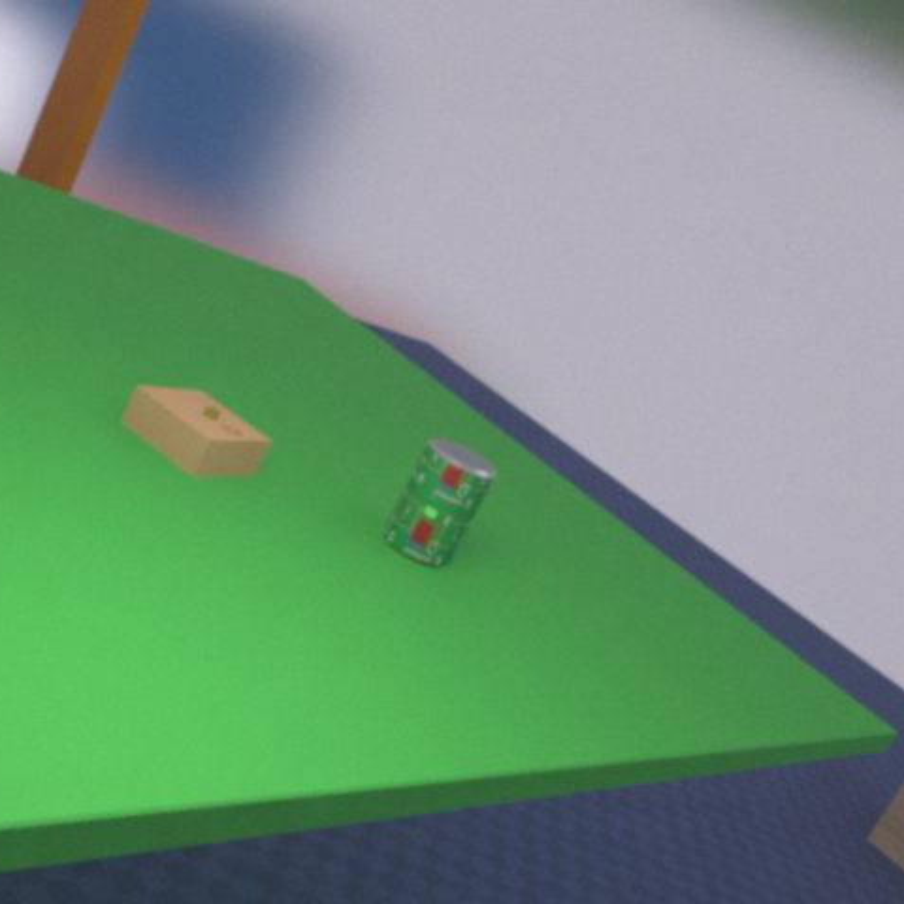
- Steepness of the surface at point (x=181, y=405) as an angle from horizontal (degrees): 1
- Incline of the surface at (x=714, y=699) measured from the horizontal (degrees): 0
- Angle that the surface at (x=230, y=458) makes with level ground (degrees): 90
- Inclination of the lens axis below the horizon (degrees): 13
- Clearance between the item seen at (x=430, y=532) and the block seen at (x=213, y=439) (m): 0.136
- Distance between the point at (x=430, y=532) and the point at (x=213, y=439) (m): 0.220
